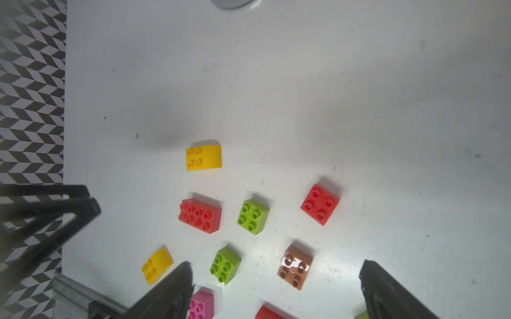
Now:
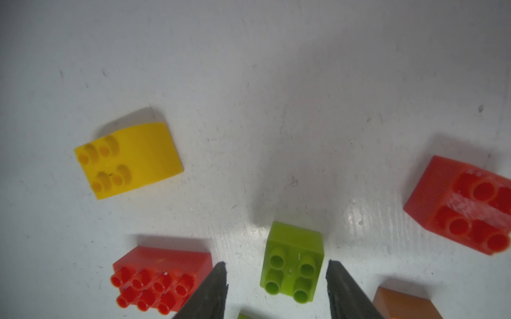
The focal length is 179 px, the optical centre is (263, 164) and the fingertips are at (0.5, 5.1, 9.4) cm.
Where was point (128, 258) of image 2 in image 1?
[188, 200]
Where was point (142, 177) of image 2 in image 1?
[206, 165]
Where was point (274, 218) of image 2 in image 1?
[252, 197]
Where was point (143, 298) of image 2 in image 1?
[189, 218]
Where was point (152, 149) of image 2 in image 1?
[212, 155]
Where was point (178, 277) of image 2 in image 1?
[205, 212]
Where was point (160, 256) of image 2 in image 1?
[200, 203]
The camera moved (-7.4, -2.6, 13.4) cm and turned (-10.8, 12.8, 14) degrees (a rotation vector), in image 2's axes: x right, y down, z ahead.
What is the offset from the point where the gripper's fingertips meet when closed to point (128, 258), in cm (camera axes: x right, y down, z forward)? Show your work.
In image 1: (188, 200)
Lens distortion: small
Corrected for the turn = (188, 200) rotated by (10.8, -12.8, -14) degrees = (147, 192)
Shift in y = 192 - 258 = -66 px
Pixels from centre = 192 - 164 = 28 px
Depth = (focal length * move down - pixels from centre * move ahead) / shift = (179 * (-2.6) - 28 * 13.4) / (-66) = (-465.4 - 375.2) / (-66) = -840.6 / (-66) = 12.7 cm
Right of the camera ≈ -9.7 cm
Down from the camera ≈ 6.2 cm
Offset = (right, down, depth) - fingertips = (-9.7, 6.2, 12.7) - (0.5, 5.1, 9.4) = (-10.2, 1.1, 3.3) cm
Between the fingers? no
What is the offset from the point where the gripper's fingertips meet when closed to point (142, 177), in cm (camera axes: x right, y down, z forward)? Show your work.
In image 1: (206, 165)
Lens distortion: small
Corrected for the turn = (206, 165) rotated by (10.8, -12.8, -14) degrees = (155, 150)
Shift in y = 150 - 177 = -27 px
Pixels from centre = 150 - 164 = -14 px
Depth = (focal length * move down - pixels from centre * move ahead) / shift = (179 * (-2.6) - (-14) * 13.4) / (-27) = (-465.4 - (-187.6)) / (-27) = -277.8 / (-27) = 10.3 cm
Right of the camera = (x - centre x) * depth / focal length = (142 - 263) * 10.3 / 179 = -7.0 cm
Down from the camera = (y - centre y) * depth / focal length = (177 - 164) * 10.3 / 179 = 0.7 cm
Offset = (right, down, depth) - fingertips = (-7.0, 0.7, 10.3) - (0.5, 5.1, 9.4) = (-7.5, -4.4, 0.9) cm
Between the fingers? no
